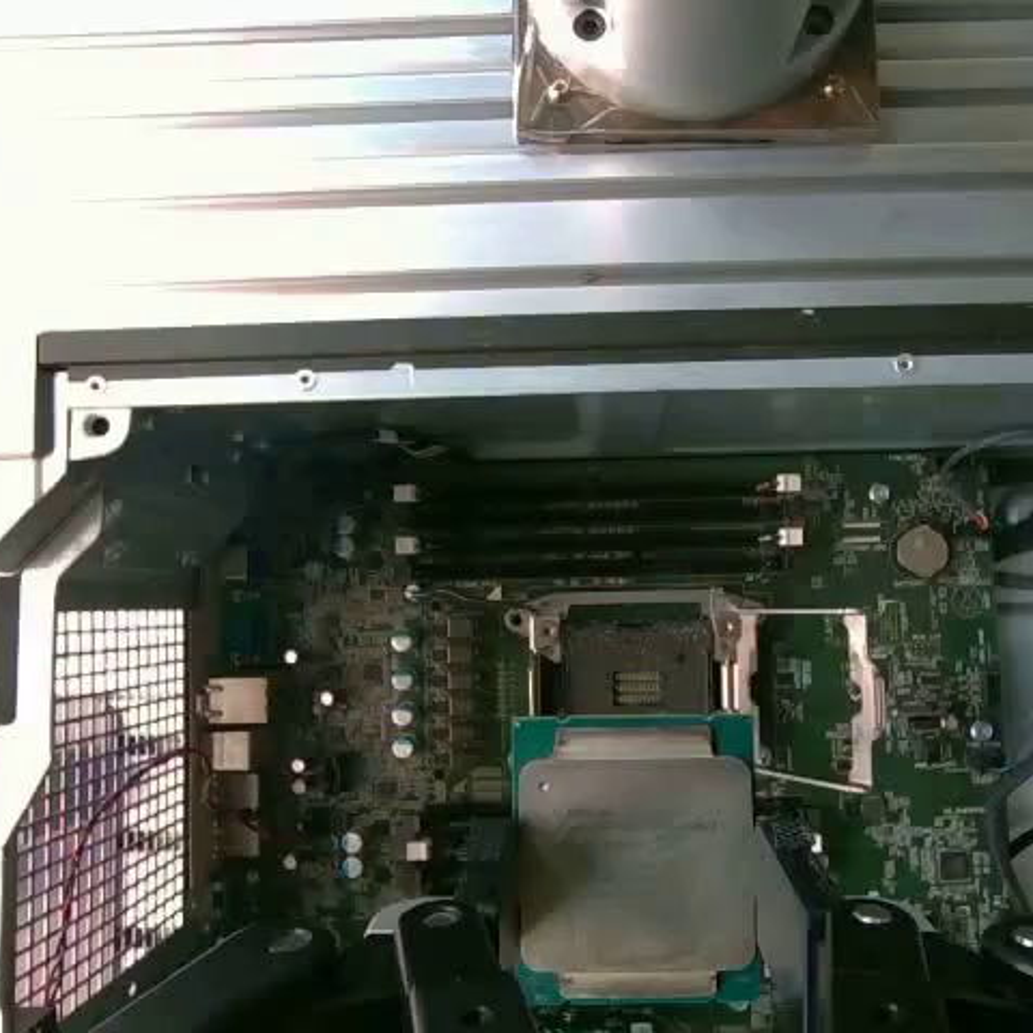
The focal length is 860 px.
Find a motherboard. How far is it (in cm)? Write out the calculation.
Position in the image: (422, 603)
Edges: (216, 700), (997, 700)
Size in the image = 997 - 216 = 781 px
Real size ~ 29.7 cm
Depth = focal length * real size / size in the image = 860 * 29.7 / 781 = 32.7 cm
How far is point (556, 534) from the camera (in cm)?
34.2
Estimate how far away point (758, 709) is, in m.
0.333
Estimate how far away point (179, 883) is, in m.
0.296
